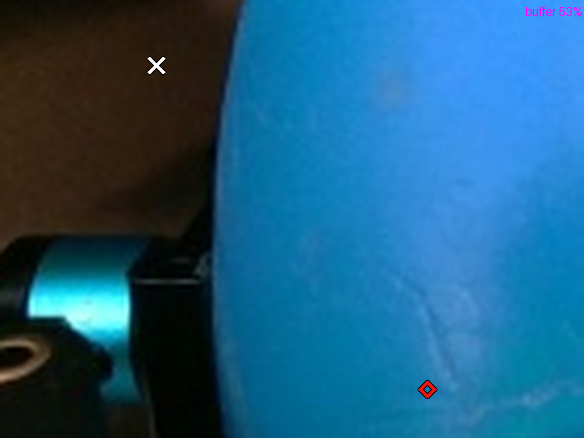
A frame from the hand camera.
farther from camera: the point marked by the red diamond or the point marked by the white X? the point marked by the white X
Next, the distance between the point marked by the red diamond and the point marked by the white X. 123 mm
